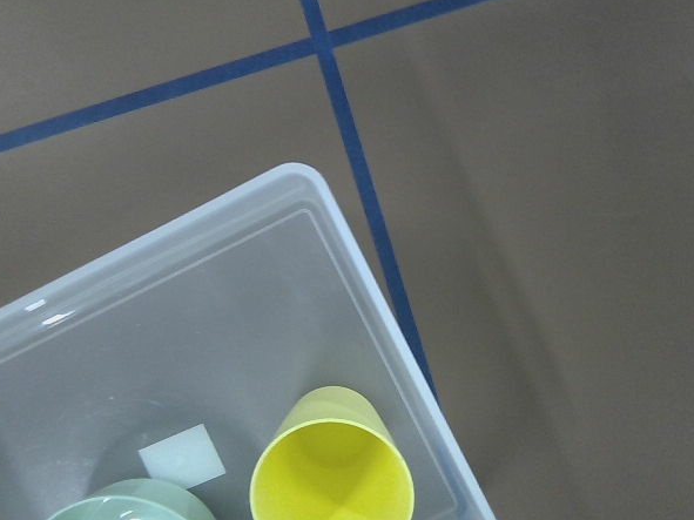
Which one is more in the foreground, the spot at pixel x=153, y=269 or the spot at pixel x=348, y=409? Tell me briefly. That's the spot at pixel x=348, y=409.
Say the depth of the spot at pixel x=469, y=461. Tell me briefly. About 339 mm from the camera.
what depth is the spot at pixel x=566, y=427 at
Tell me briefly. Somewhere near 339 mm.
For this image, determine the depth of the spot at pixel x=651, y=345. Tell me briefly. It's 336 mm away.
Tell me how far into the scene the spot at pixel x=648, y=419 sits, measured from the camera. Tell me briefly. Roughly 340 mm.
